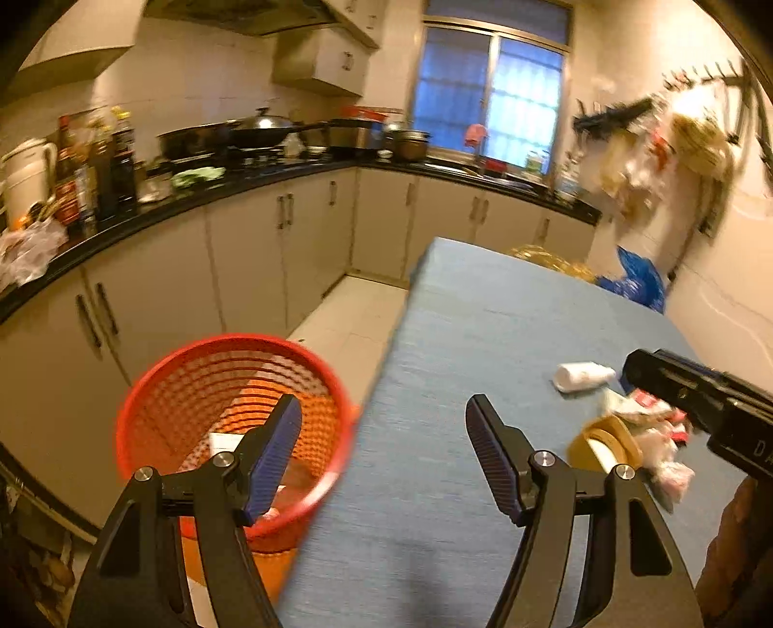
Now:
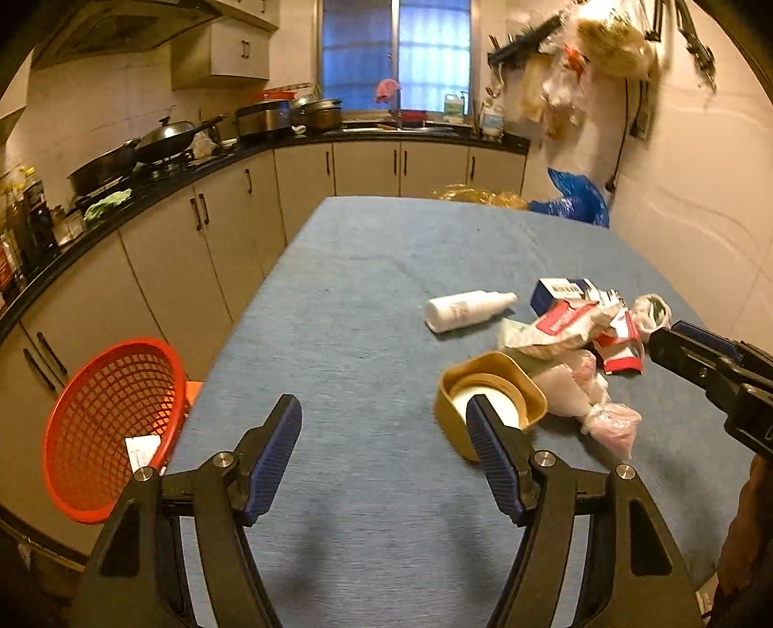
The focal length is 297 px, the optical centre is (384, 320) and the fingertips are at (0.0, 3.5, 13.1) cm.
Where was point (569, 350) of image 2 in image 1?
[657, 420]
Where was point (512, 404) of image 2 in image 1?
[612, 455]
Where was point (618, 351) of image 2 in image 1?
[676, 425]
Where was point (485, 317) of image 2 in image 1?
[595, 385]
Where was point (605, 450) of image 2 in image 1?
[666, 495]
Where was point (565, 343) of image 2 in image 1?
[659, 414]
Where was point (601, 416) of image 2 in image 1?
[667, 470]
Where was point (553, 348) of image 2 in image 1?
[650, 417]
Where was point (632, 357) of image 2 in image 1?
[683, 431]
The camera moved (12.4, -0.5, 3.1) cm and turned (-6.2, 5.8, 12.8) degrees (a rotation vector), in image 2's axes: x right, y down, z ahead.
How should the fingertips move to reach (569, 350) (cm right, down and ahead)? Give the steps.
In image 1: (657, 420)
Lens distortion: too large to triangulate
Estimated depth ≈ 18.8 cm
Right of the camera ≈ 13.7 cm
Down from the camera ≈ 2.3 cm
Offset = (right, down, depth) - fingertips = (13.7, 2.3, 18.8) - (0.0, 3.5, 13.1) = (13.7, -1.2, 5.7) cm
Between the fingers? no
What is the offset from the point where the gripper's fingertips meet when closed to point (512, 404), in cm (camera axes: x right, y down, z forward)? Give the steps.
In image 1: (612, 455)
Lens distortion: too large to triangulate
Estimated depth ≈ 19.3 cm
Right of the camera ≈ 9.2 cm
Down from the camera ≈ 6.0 cm
Offset = (right, down, depth) - fingertips = (9.2, 6.0, 19.3) - (0.0, 3.5, 13.1) = (9.2, 2.5, 6.2) cm
Between the fingers? no
